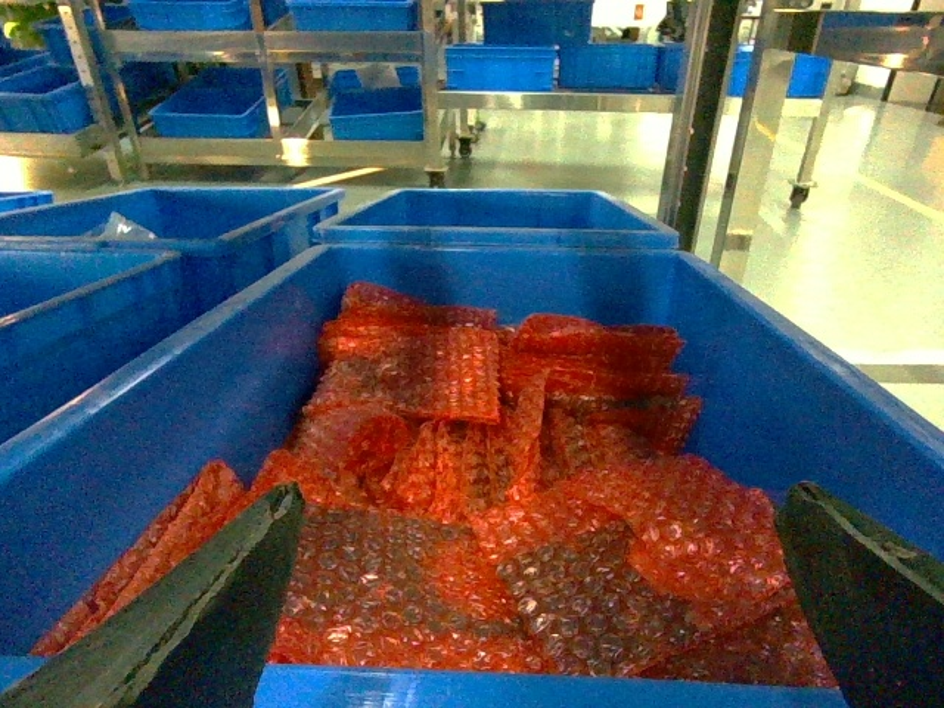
side shift to align with the empty-looking blue bin at (x=86, y=309): left by 11.6 in
tool tip to the empty-looking blue bin at (x=86, y=309) along axis: 11.9 in
